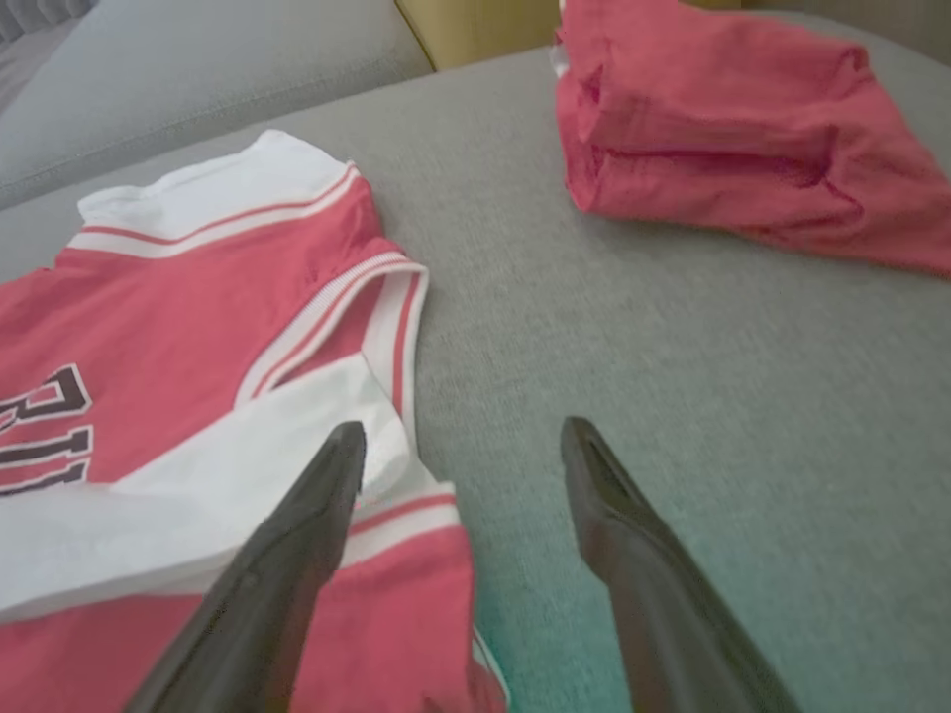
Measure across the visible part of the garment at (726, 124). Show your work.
Physical span ≈ 14.5 cm
Opposite edges: (557, 94), (934, 161)
Span in pixels = √((934 - 557)² + (161 - 94)²) = 383 px
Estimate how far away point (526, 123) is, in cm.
27.2
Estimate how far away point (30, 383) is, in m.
0.21
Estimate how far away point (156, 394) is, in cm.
19.2
